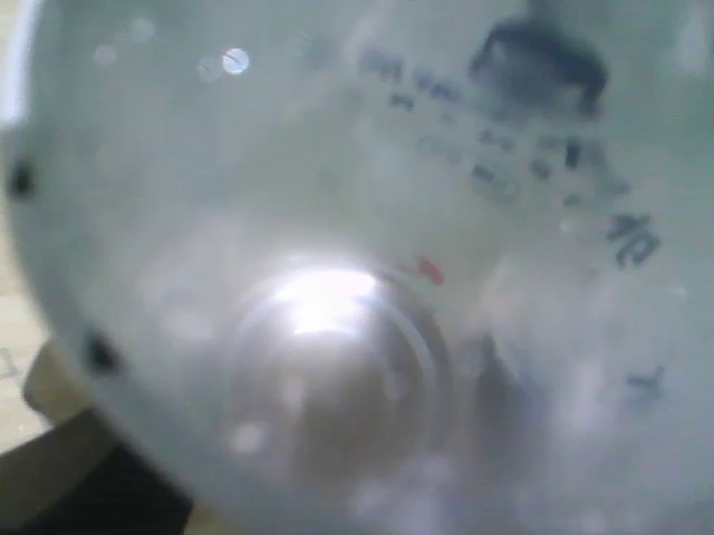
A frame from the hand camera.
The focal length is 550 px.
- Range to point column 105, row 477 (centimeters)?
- Roughly 6.5 cm from the viewpoint.
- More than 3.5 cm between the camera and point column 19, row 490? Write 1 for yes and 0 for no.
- 1
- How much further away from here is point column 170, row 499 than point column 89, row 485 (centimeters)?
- Around 2.5 cm, I think.
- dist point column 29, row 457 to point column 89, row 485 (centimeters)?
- roughly 1.3 cm
